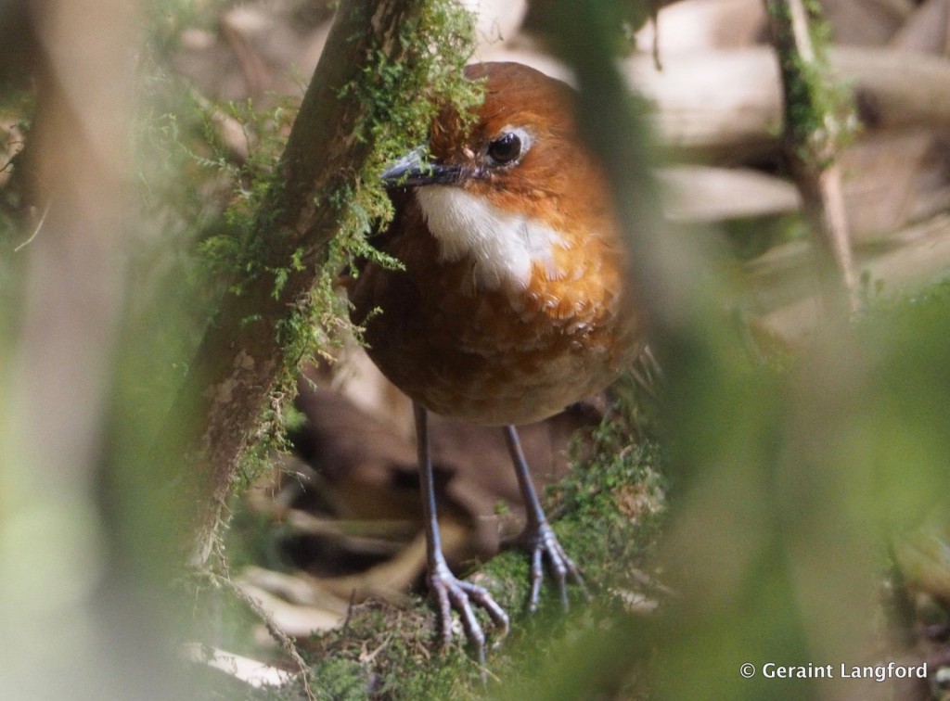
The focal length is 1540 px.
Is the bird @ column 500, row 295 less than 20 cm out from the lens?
no

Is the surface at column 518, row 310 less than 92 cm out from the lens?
yes

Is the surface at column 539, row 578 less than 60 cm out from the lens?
yes

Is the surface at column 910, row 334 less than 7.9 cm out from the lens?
no

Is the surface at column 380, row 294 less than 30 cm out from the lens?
no

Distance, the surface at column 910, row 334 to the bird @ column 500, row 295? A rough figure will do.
20 cm

